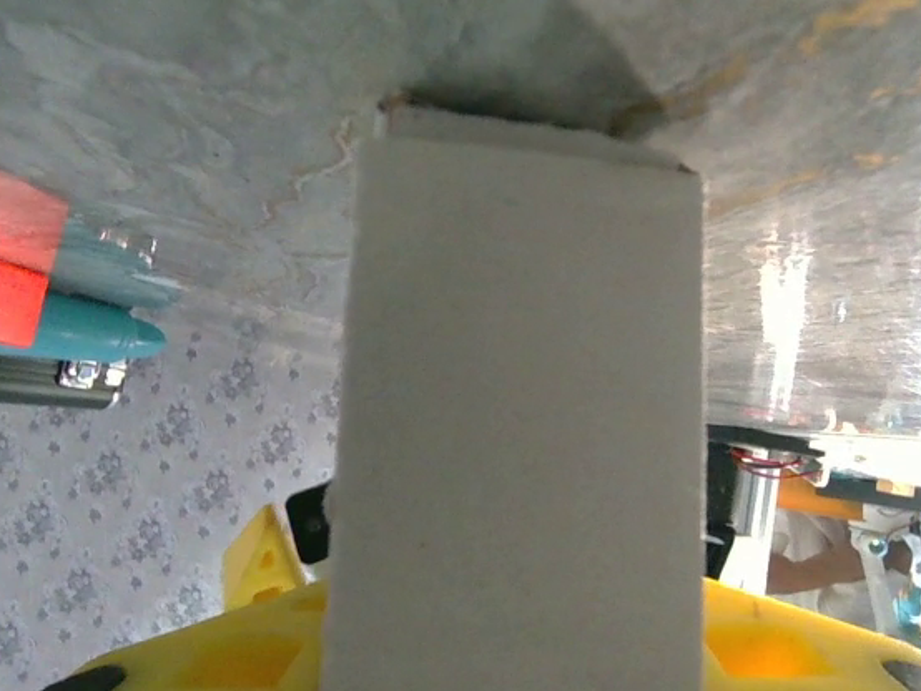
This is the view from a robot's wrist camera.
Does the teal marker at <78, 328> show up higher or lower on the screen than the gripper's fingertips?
higher

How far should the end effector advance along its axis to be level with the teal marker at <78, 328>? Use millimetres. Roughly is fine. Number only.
223

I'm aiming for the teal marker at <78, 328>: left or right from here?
left

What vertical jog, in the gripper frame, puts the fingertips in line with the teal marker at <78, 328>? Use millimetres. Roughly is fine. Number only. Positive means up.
-54

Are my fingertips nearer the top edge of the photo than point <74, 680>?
yes

